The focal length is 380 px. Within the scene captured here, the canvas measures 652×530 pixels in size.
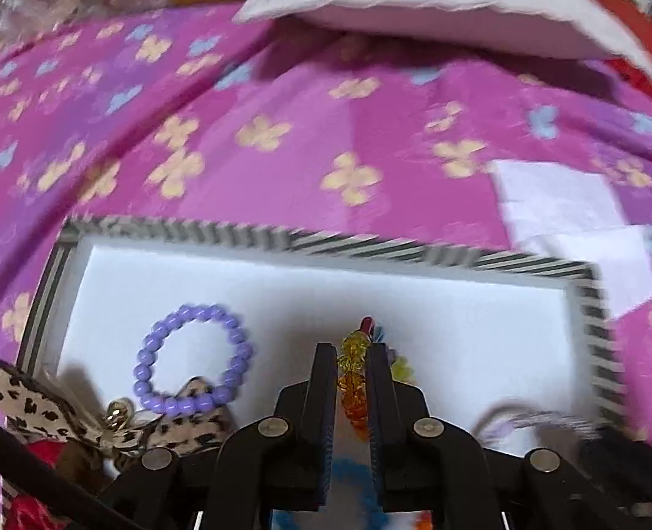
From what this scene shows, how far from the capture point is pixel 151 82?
310mm

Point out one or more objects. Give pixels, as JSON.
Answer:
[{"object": "purple bead bracelet", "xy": [194, 359]}]

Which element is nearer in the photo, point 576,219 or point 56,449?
point 56,449

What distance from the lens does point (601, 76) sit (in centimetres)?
34.3

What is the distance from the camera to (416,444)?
72mm

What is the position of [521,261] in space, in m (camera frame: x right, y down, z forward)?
(0.111, -0.001, 0.194)

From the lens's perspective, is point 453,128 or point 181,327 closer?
point 181,327

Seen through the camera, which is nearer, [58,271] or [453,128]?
[58,271]

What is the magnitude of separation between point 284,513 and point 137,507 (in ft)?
0.441

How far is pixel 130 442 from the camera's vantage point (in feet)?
0.507

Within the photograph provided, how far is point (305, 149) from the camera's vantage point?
0.268 meters

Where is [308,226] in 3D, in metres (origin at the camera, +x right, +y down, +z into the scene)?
(-0.011, -0.024, 0.237)

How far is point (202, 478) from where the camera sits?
0.065 m

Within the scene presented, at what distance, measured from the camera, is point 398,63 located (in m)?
0.327

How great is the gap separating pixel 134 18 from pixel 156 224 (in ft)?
1.394

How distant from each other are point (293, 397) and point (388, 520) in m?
0.120

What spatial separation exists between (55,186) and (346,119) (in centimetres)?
23.6

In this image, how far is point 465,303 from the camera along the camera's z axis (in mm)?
212
